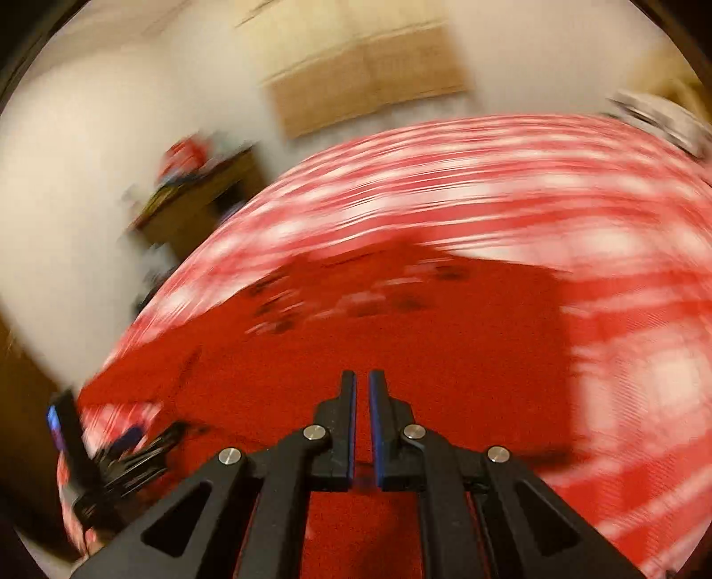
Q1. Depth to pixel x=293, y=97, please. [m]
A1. Approximately 1.625 meters.

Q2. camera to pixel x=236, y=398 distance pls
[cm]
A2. Pixel x=236, y=398 sits about 20.4 centimeters away.

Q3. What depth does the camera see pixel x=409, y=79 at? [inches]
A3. That's 54.5 inches.

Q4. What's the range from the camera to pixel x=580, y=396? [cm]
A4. 11.8 centimeters or so.

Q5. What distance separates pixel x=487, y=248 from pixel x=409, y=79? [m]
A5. They're about 1.884 meters apart.

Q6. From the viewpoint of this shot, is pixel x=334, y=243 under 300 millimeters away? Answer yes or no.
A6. no

